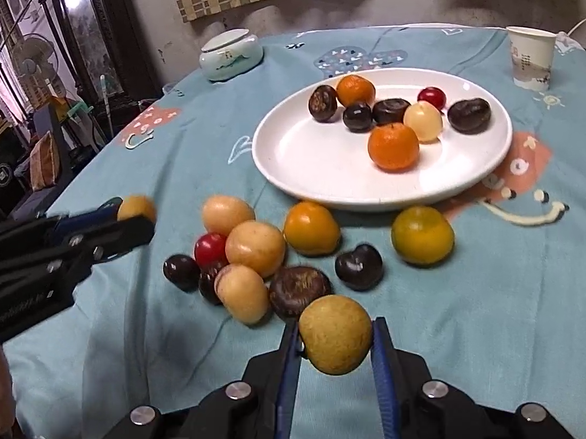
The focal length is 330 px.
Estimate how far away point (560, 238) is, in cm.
20.2
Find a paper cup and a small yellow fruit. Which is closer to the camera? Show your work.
Paper cup: at (533, 47), depth ≈ 30.8 cm
Small yellow fruit: at (335, 326), depth ≈ 10.8 cm
Compare the depths: 10.8 < 30.8
Answer: small yellow fruit
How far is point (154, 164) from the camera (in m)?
0.401
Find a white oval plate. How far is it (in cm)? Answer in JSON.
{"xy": [314, 160], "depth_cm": 31.8}
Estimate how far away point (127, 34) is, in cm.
113.1
